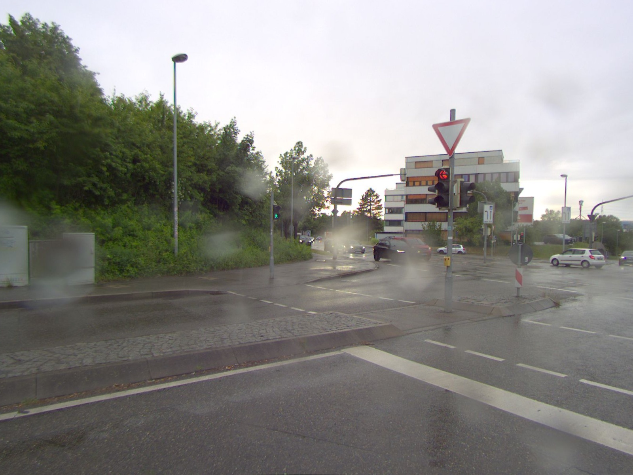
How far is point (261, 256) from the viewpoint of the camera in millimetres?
20367

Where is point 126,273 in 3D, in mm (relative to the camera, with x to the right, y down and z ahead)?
(-6322, 1145, 12737)

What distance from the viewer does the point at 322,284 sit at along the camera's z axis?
13143mm

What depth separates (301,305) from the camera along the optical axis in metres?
8.68

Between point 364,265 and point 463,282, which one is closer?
point 463,282

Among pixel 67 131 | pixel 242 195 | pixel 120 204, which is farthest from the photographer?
pixel 242 195

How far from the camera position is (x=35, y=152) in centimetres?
1287

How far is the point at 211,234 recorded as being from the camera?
61.6 feet

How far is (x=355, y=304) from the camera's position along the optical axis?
30.4 ft

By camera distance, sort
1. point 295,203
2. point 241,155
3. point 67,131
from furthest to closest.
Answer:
point 295,203 → point 241,155 → point 67,131

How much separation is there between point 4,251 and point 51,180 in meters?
5.11

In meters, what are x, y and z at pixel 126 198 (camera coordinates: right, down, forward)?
(-8.15, -1.61, 16.43)

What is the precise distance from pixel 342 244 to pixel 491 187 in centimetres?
3132

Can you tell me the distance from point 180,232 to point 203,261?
1.51 meters

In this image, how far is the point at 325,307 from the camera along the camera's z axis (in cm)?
865

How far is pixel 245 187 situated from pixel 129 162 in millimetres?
8343

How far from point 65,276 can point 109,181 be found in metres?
5.72

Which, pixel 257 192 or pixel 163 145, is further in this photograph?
pixel 257 192

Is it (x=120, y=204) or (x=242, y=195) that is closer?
(x=120, y=204)

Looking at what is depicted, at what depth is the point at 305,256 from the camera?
25892 millimetres

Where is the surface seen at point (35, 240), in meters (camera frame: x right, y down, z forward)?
(-7.64, 0.07, 10.33)

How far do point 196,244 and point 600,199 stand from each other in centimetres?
3880

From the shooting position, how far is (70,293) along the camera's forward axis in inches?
352
